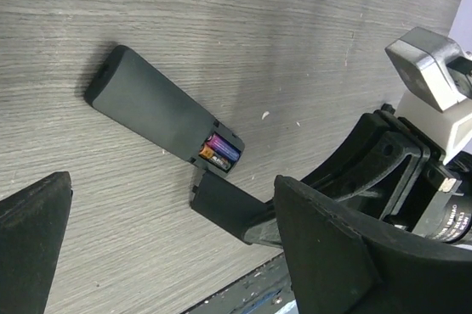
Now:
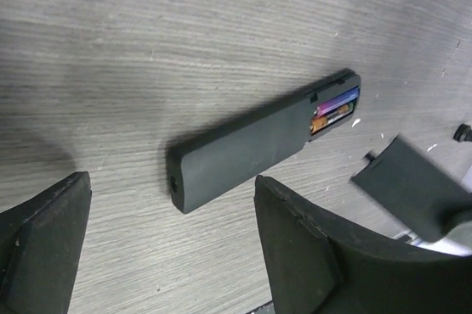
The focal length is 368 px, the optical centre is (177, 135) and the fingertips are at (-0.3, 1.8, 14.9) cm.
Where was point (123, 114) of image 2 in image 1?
[24, 134]
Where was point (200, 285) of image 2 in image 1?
[141, 278]
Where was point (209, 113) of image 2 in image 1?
[108, 123]
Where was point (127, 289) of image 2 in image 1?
[66, 287]
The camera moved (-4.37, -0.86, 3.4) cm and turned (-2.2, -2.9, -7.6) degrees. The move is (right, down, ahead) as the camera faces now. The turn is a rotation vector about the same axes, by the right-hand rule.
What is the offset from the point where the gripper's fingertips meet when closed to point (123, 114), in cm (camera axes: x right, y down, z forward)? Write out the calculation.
Match in image 1: (24, 134)
Lens distortion: small
Without the rotation = (24, 134) rotated by (2.2, 2.9, 7.6) degrees = (47, 101)
Parallax in x = 47 - 123 = -76 px
Pixels from centre = 47 - 177 = -130 px
Depth = (focal length * move right - pixels from centre * move ahead) / parallax = (368 * (-4.37) - (-130) * 3.4) / (-76) = (-1608.16 - (-442)) / (-76) = -1166.16 / (-76) = 15.3 cm
Right of the camera = (x - centre x) * depth / focal length = (123 - 177) * 15.3 / 368 = -2.2 cm
Down from the camera = (y - centre y) * depth / focal length = (114 - 135) * 15.3 / 368 = -0.9 cm
From the fingertips = (right, down, depth) - fingertips = (-2.2, -0.9, 15.3) - (-0.3, 1.8, 14.9) = (-1.9, -2.7, 0.4) cm
Would closing now pinch that exact spot? no
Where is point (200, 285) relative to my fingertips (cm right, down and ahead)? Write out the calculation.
Match in image 1: (141, 278)
Lens distortion: small
Without the rotation = (141, 278) rotated by (2.2, 2.9, 7.6) degrees = (143, 257)
Parallax in x = 143 - 200 = -57 px
Pixels from centre = 143 - 177 = -34 px
Depth = (focal length * move right - pixels from centre * move ahead) / parallax = (368 * (-4.37) - (-34) * 3.4) / (-57) = (-1608.16 - (-115.6)) / (-57) = -1492.56 / (-57) = 26.2 cm
Right of the camera = (x - centre x) * depth / focal length = (200 - 177) * 26.2 / 368 = 1.6 cm
Down from the camera = (y - centre y) * depth / focal length = (285 - 135) * 26.2 / 368 = 10.7 cm
From the fingertips = (right, down, depth) - fingertips = (1.6, 10.7, 26.2) - (-0.3, 1.8, 14.9) = (1.9, 8.9, 11.3) cm
Would closing now pinch that exact spot? no
